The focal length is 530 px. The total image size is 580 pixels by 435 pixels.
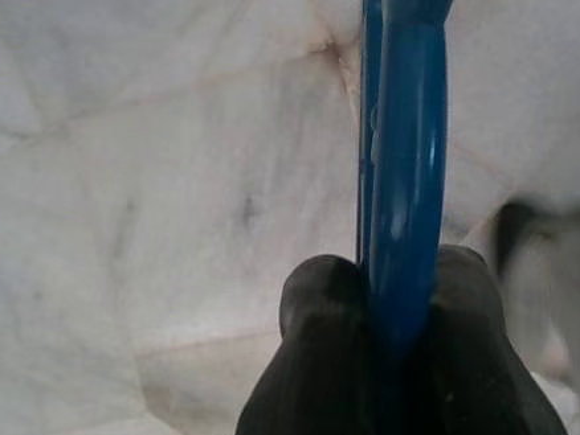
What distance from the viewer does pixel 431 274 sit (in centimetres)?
6.7

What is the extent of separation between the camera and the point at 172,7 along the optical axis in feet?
2.19

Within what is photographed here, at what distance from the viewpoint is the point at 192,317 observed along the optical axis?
0.69 m

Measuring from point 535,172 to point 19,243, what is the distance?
0.68 metres

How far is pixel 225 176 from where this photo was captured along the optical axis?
0.67 meters

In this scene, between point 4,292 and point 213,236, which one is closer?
point 213,236

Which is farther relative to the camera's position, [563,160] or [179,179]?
[179,179]

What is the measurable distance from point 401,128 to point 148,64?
2.195 ft

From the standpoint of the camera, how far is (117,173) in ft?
2.31

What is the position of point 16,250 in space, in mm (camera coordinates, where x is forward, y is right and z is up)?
(779, -378, -48)

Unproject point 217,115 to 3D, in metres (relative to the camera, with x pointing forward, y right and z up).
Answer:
(0.663, -0.084, 0.121)

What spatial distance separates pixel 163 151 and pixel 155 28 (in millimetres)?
146

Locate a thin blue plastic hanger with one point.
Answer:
(403, 175)

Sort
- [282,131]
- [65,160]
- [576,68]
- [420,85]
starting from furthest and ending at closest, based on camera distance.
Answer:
[65,160], [282,131], [576,68], [420,85]

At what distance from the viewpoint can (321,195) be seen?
63.5cm

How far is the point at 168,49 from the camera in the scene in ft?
2.21

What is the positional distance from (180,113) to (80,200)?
7.11 inches

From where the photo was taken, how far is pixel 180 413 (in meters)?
0.71
